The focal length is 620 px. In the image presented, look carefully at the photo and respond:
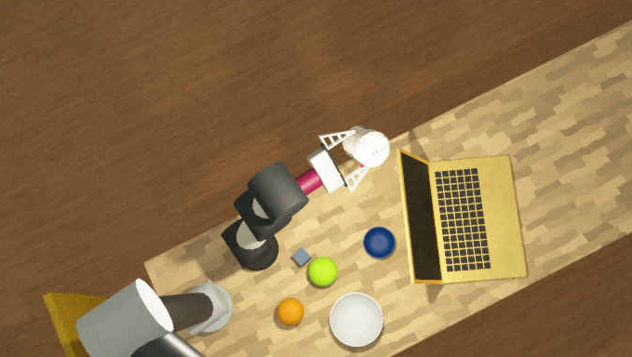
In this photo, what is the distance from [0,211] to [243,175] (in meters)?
1.017

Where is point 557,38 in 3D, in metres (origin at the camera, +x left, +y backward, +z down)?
(-1.009, -2.592, -0.586)

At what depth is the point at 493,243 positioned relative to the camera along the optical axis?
1575mm

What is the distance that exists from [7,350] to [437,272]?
1809 mm

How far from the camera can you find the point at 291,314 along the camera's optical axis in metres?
1.509

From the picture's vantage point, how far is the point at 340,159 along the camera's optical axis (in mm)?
2522

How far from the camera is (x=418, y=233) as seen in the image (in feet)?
4.822

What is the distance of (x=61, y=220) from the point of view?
8.266 feet

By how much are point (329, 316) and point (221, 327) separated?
0.274 m

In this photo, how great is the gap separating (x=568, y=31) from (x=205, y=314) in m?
2.020

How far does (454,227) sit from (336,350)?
437 millimetres

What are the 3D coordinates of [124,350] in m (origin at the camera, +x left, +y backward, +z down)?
(0.273, -0.872, 0.244)

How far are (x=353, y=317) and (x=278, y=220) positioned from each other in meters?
0.474

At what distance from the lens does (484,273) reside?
1.559 meters

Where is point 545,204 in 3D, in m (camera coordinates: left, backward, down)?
(-0.598, -1.602, 0.069)

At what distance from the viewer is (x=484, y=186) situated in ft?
5.276

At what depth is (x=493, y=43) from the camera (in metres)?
2.601

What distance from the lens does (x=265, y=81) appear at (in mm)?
2611
